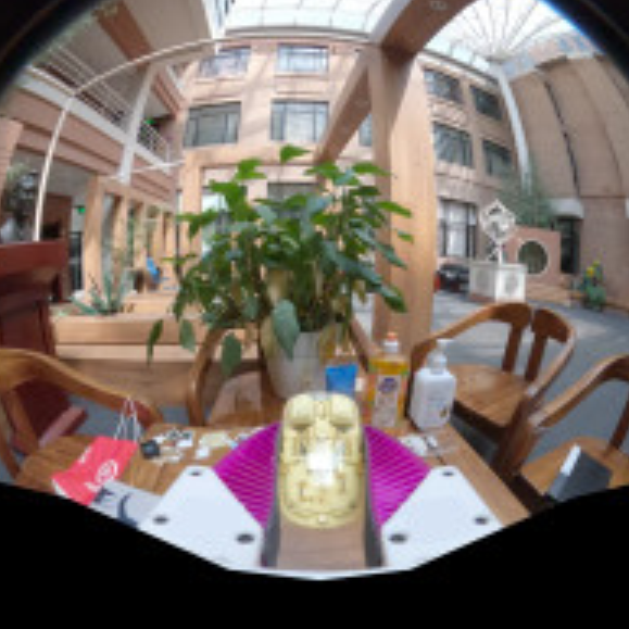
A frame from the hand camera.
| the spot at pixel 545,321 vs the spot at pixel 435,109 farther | The spot at pixel 435,109. |
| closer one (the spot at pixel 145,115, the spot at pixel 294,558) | The spot at pixel 294,558. |
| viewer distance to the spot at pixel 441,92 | 562 cm. |
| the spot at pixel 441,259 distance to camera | 693 cm. |
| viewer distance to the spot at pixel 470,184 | 639 cm. |
